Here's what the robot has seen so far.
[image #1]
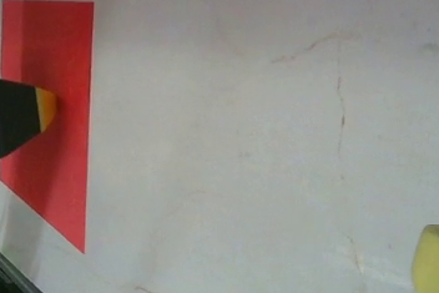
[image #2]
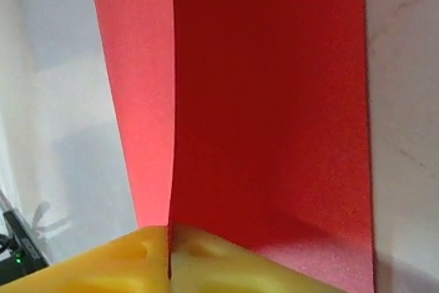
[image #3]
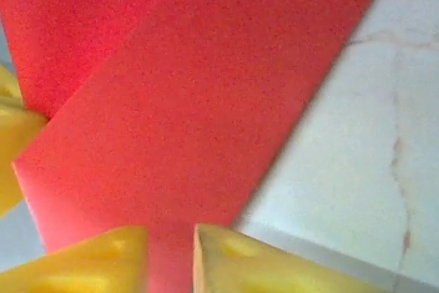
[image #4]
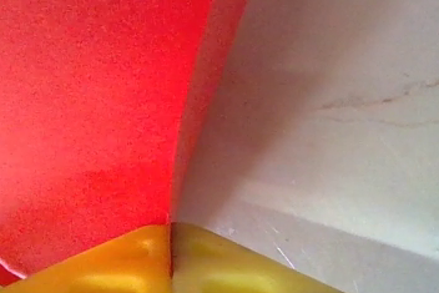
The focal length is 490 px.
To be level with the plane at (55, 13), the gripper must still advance 0.8 cm.
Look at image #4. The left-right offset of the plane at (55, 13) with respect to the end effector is 2.0 cm left.
